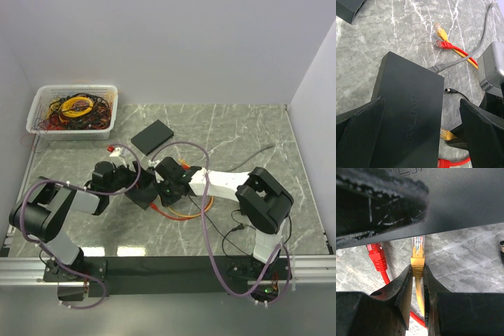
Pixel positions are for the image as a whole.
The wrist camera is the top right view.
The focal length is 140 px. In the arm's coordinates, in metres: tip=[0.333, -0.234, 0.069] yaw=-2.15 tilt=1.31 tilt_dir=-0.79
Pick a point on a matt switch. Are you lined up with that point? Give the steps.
Matt switch: pixel (408, 115)
Where the gripper would land if lowered straight down: (407, 105)
Offset right in the picture ≈ 0.003 m
Offset up in the picture ≈ -0.012 m
Picture right, in the arm's axes = (cos(yaw), sin(yaw)) = (cos(-2.15), sin(-2.15)) = (-0.547, -0.837)
Picture up, in the arm's axes = (-sin(yaw), cos(yaw)) = (0.837, -0.547)
Move = offset right × picture right + offset up × picture up = 0.003 × (-0.547, -0.837) + (-0.012) × (0.837, -0.547) = (-0.012, 0.004) m
New position = tip + move = (0.333, -0.234) + (-0.012, 0.004) = (0.321, -0.230) m
Length of the move = √((-0.012)² + 0.004²) = 0.013 m
Lined up (within 0.02 m)? 0.013 < 0.02, so yes
